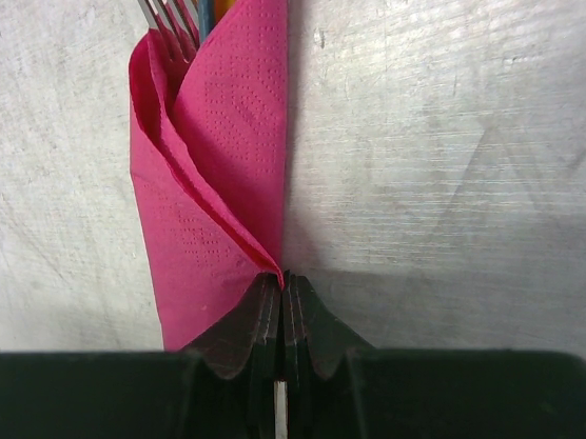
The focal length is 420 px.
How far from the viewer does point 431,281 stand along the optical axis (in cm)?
12.3

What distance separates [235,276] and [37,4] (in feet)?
0.530

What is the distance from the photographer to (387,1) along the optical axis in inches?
4.27

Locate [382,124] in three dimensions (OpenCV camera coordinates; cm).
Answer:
(2.5, -2.7, 11.8)

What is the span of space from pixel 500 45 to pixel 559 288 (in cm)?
6.2

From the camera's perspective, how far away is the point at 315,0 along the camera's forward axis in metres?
0.119

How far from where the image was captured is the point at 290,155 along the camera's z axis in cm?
13.8

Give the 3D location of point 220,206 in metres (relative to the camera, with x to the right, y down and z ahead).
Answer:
(-0.024, -0.004, 0.138)

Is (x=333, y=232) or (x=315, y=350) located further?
(x=333, y=232)

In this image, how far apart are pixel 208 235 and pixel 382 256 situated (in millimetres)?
60

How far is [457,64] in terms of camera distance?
104 millimetres

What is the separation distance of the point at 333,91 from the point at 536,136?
55 mm

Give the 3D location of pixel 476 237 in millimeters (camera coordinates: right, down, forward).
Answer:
(50, 5, 113)

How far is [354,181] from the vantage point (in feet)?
0.420

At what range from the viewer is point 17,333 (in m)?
0.331

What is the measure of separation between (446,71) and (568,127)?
0.031 m

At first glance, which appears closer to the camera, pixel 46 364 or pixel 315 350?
pixel 46 364

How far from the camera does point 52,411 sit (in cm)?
2.9

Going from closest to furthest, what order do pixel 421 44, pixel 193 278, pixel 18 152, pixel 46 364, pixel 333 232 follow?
1. pixel 46 364
2. pixel 421 44
3. pixel 333 232
4. pixel 193 278
5. pixel 18 152

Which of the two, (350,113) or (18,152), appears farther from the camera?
(18,152)

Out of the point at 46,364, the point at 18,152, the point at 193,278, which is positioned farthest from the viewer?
the point at 18,152

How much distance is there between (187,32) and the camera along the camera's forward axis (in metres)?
0.140
